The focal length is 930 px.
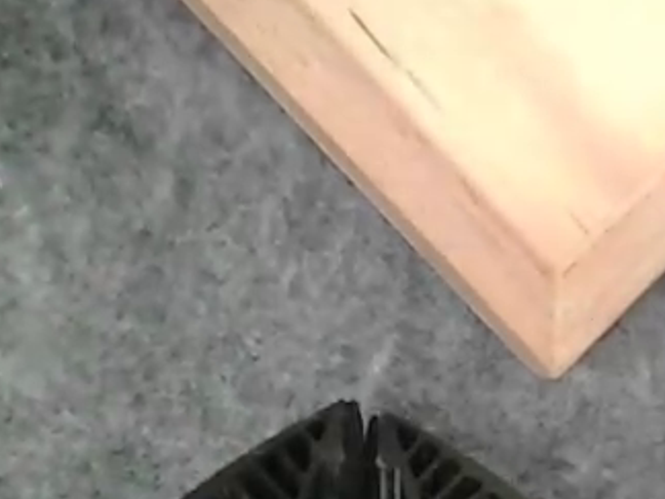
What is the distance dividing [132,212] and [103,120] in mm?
14

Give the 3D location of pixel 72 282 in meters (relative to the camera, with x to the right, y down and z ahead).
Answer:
(-0.037, 0.005, 0.135)

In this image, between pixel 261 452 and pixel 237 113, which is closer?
pixel 261 452

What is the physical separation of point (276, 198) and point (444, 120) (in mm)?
28

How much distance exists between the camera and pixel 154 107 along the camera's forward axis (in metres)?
0.138

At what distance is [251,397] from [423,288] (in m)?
0.030

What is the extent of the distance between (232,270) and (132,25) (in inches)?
1.50

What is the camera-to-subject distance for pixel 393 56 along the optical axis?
140 millimetres

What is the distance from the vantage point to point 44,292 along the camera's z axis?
0.135 m

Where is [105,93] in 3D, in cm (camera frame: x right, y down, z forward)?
(-3.2, -2.2, 13.8)

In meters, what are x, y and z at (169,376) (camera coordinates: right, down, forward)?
(-0.023, 0.018, 0.135)

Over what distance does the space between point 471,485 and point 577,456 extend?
0.034 meters

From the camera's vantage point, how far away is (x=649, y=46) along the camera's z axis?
0.144m

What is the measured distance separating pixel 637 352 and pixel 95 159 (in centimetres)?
8.6

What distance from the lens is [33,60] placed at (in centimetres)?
13.7

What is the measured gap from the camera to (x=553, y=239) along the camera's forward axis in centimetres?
14.0

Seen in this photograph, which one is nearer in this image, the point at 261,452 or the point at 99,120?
the point at 261,452

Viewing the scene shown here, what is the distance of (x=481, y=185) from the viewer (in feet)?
0.458

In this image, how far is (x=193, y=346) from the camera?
0.446 ft

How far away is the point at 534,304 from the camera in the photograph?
0.429 feet
